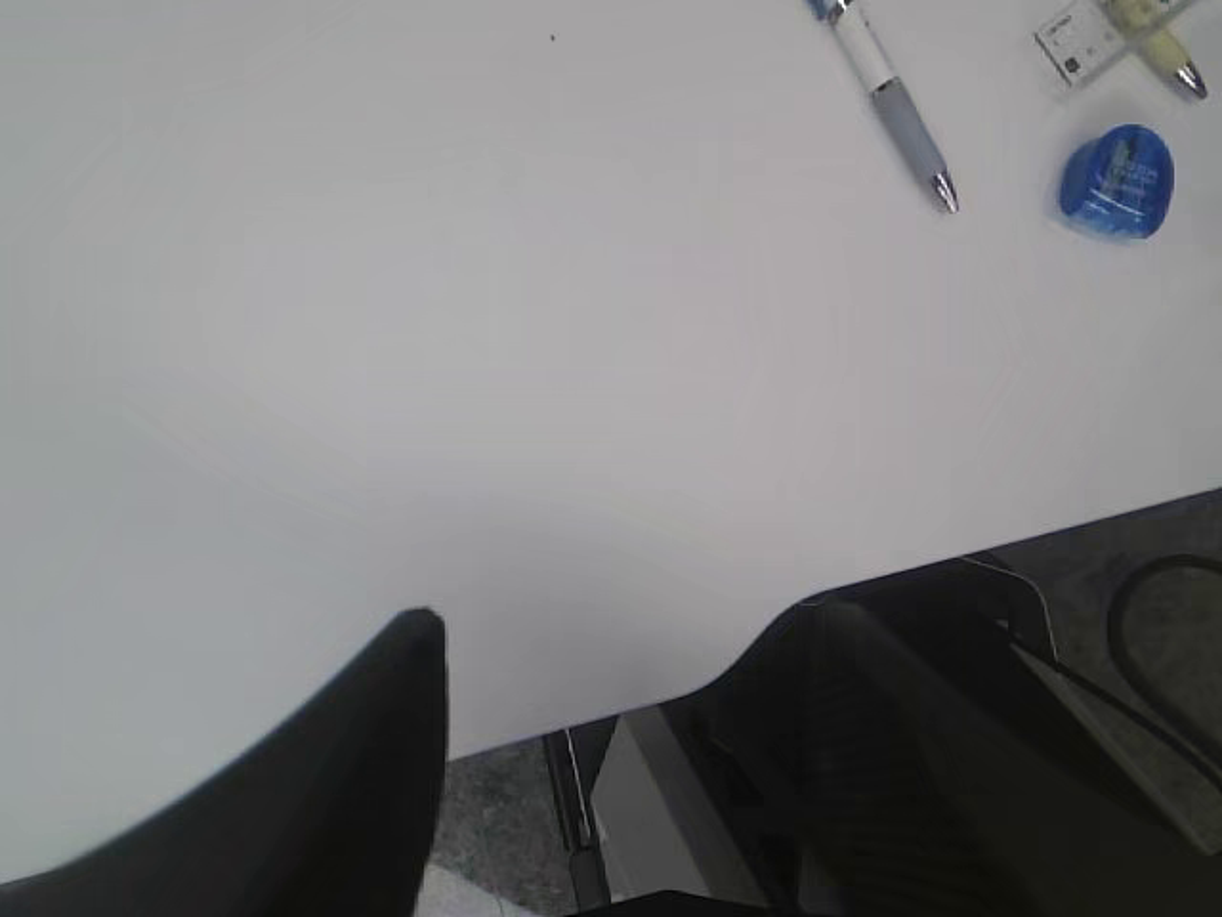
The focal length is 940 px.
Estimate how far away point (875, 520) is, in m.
0.362
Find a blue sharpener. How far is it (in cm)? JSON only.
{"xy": [1114, 180], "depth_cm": 36.0}
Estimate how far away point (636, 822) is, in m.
0.821
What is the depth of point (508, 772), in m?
1.099
